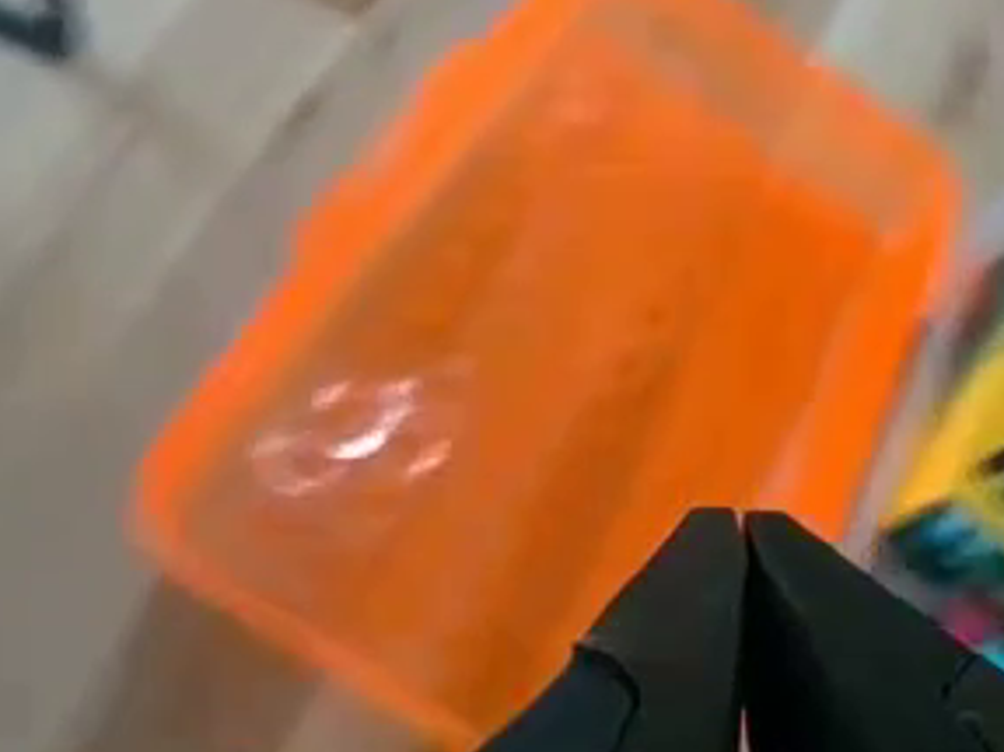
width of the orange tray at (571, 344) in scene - 15 cm
